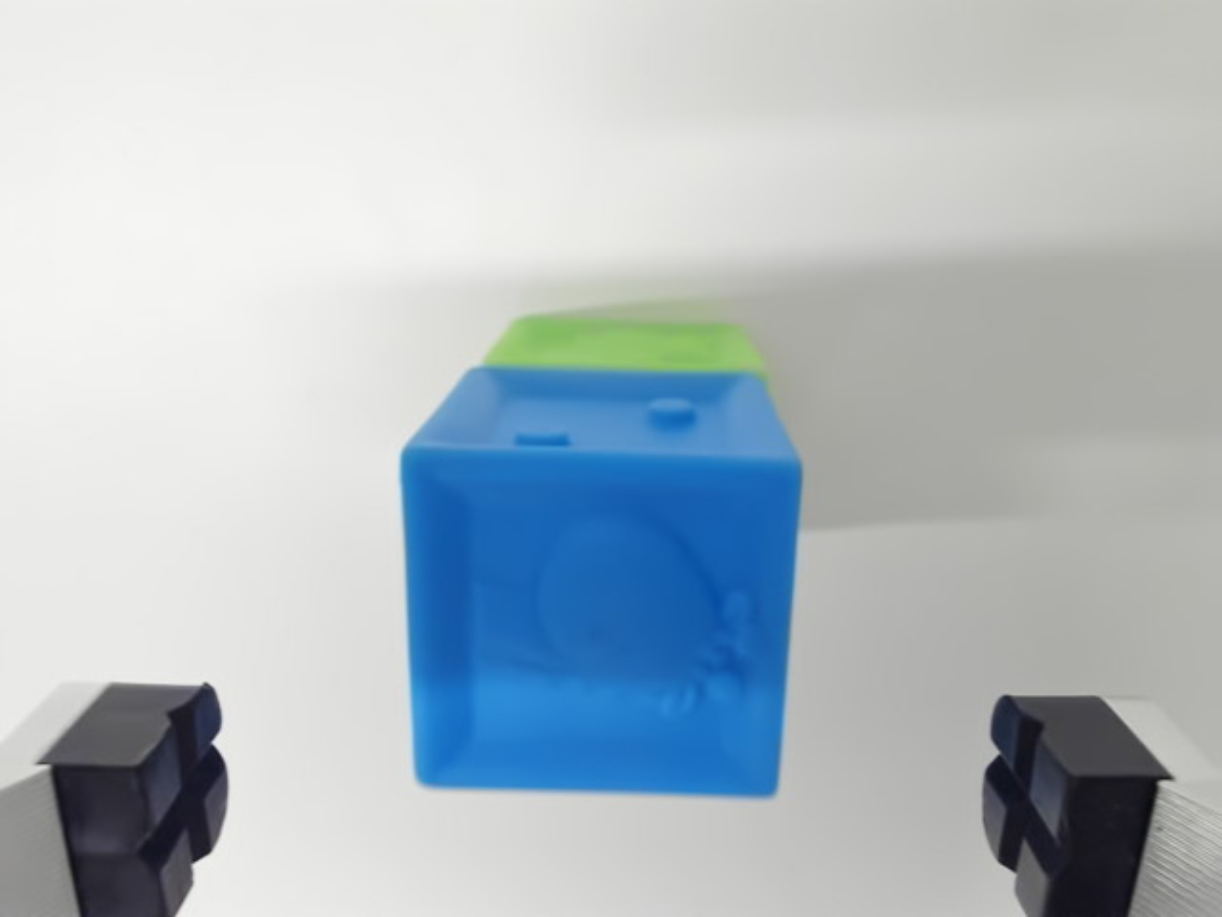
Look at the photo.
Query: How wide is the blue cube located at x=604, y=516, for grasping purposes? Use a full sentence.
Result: The estimated width of the blue cube located at x=604, y=516 is 52 mm.
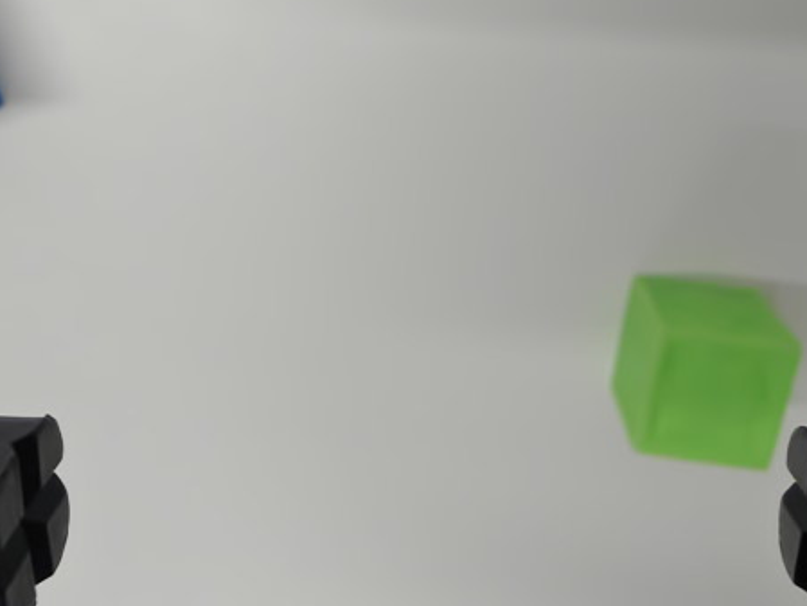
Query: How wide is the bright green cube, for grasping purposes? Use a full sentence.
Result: The estimated width of the bright green cube is 71 mm.
